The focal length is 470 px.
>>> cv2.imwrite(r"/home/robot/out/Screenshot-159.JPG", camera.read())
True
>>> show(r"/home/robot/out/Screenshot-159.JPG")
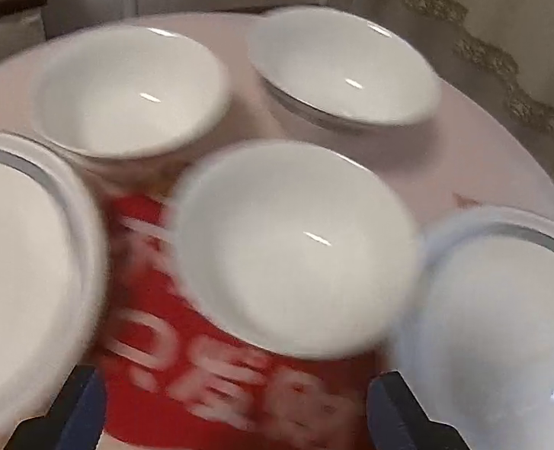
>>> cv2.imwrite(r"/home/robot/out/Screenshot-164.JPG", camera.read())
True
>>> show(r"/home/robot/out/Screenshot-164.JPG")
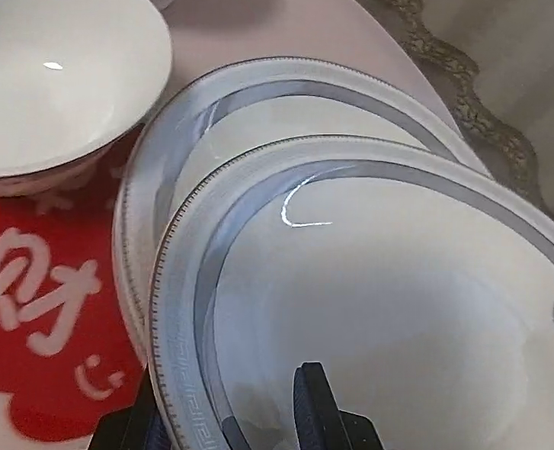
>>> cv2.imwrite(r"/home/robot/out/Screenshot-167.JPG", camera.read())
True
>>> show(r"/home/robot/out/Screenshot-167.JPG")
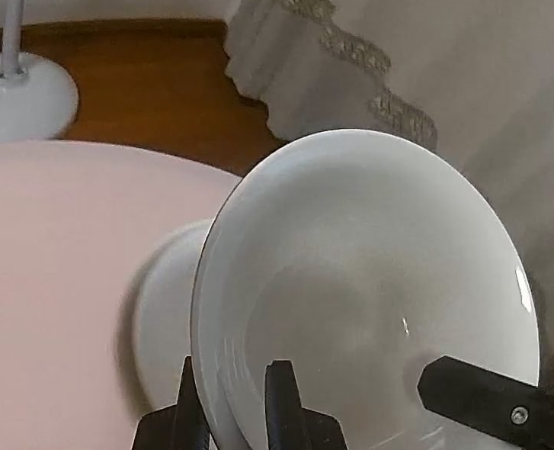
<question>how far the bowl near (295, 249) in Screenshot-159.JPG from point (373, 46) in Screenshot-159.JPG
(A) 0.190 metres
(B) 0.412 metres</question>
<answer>(A)</answer>
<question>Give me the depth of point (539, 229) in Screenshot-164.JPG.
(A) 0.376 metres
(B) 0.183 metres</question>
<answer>(B)</answer>
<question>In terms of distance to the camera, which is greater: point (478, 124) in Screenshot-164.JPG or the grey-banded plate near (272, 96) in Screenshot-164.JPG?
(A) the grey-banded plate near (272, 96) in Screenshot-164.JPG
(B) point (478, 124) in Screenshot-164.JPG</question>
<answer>(B)</answer>
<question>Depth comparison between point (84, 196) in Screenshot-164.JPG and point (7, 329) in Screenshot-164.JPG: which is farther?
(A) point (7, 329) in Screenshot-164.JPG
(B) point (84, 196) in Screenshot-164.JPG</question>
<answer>(B)</answer>
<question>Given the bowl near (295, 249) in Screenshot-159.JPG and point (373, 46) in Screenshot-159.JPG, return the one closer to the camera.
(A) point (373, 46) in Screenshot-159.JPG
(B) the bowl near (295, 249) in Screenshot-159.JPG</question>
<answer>(B)</answer>
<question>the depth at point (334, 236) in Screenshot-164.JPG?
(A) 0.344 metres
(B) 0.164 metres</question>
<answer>(B)</answer>
